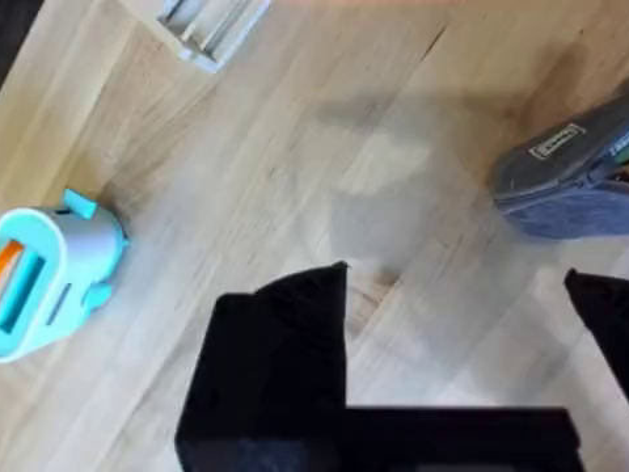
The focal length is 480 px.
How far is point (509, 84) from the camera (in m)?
0.390
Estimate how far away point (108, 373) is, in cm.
48.6
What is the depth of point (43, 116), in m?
0.457
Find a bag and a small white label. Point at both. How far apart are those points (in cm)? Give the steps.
Bag: pixel (564, 196), depth ≈ 32.5 cm
Small white label: pixel (543, 151), depth ≈ 35.7 cm
Gap across the image ≈ 3.6 cm
Depth gap = 35.7 - 32.5 = 3.2 cm
Straight-line distance = √(gap across the image² + depth gap²) = √(3.6² + 3.2²) = 4.8 cm
